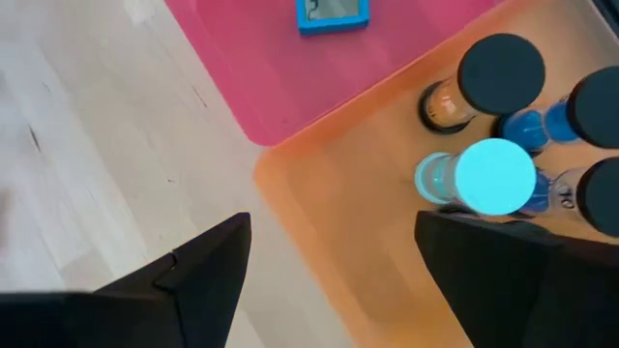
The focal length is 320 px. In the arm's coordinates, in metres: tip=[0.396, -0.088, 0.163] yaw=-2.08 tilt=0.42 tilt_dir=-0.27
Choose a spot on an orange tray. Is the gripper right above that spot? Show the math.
Orange tray: at (349, 241)
Going straight down, the gripper lands at: (340, 203)
Gap right in the picture ≈ 0.007 m
Gap up in the picture ≈ -0.034 m
Picture right, in the arm's axes = (cos(yaw), sin(yaw)) = (cos(-2.08), sin(-2.08)) = (-0.487, -0.873)
Picture up, in the arm's axes = (-sin(yaw), cos(yaw)) = (0.873, -0.487)
Move = gap right * picture right + gap up * picture up = 0.007 * (-0.487, -0.873) + (-0.034) * (0.873, -0.487) = (-0.033, 0.010) m
New position = tip + move = (0.396, -0.088) + (-0.033, 0.010) = (0.363, -0.078) m
Distance to move = sqrt((-0.033)^2 + 0.010^2) = 0.034 m
Lined up (within 0.02 m)? 0.034 >= 0.02, so no
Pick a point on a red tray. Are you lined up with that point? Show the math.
Red tray: at (261, 67)
Going straight down, the gripper lands at: (340, 203)
Gap right in the picture ≈ -0.072 m
Gap up in the picture ≈ 0.126 m
Picture right, in the arm's axes = (cos(yaw), sin(yaw)) = (cos(-2.08), sin(-2.08)) = (-0.487, -0.873)
Picture up, in the arm's axes = (-sin(yaw), cos(yaw)) = (0.873, -0.487)
Move = gap right * picture right + gap up * picture up = -0.072 * (-0.487, -0.873) + 0.126 * (0.873, -0.487) = (0.145, 0.001) m
New position = tip + move = (0.396, -0.088) + (0.145, 0.001) = (0.541, -0.087) m
Distance to move = sqrt(0.145^2 + 0.001^2) = 0.145 m
Lined up (within 0.02 m)? 0.145 >= 0.02, so no
